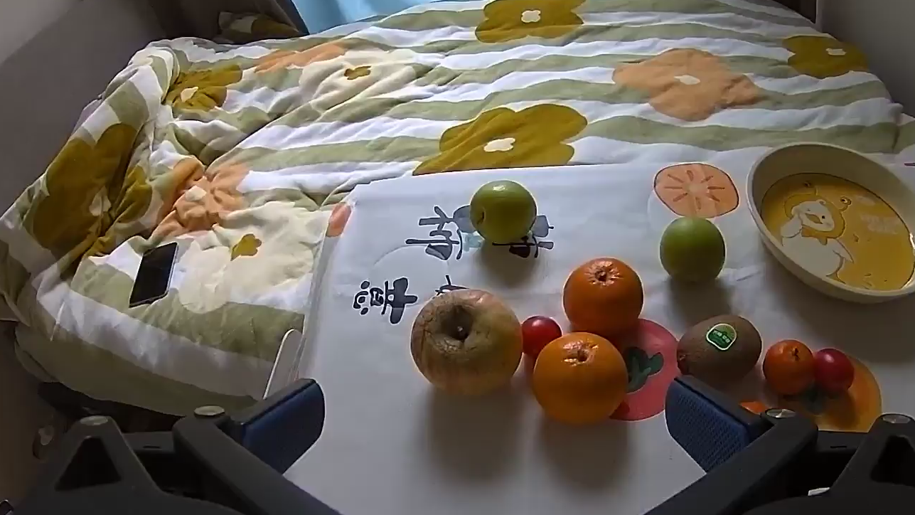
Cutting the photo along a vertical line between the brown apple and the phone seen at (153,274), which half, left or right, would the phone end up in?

Left

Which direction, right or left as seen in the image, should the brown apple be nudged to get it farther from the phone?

Right

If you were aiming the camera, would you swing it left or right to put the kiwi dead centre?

Right

